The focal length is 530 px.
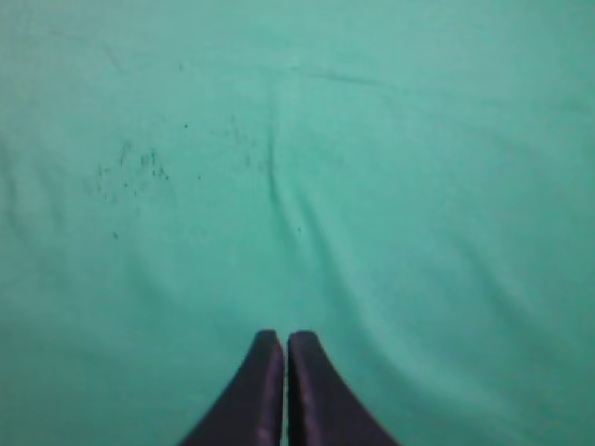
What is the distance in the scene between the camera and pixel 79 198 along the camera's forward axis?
1.160ft

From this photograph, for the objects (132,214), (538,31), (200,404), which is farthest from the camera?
(538,31)

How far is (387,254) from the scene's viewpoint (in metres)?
0.345

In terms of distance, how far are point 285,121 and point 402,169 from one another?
0.090m

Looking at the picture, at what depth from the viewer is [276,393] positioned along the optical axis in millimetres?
94

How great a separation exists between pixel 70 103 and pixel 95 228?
0.104 meters

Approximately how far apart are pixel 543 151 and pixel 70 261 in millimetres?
328

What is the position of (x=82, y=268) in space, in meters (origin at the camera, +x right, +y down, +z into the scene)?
(-0.136, 0.029, 0.335)

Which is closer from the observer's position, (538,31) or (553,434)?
(553,434)

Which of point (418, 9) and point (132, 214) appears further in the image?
point (418, 9)

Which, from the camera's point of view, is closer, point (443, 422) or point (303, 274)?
point (443, 422)

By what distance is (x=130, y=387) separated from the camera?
1.012ft

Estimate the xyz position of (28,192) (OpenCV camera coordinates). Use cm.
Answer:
(-18.1, -2.0, 35.4)

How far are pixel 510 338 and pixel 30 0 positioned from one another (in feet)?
1.424

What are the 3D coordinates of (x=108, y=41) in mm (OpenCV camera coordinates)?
(-146, -140, 406)

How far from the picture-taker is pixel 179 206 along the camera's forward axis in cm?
35.3

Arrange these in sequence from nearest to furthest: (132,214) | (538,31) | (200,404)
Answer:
1. (200,404)
2. (132,214)
3. (538,31)

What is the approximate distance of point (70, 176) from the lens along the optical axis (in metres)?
0.360

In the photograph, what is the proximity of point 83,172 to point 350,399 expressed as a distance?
32.1 centimetres

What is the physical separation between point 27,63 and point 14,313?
0.194m

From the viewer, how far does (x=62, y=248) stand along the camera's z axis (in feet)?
1.113

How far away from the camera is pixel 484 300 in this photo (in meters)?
0.335

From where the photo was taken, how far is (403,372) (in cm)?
31.7
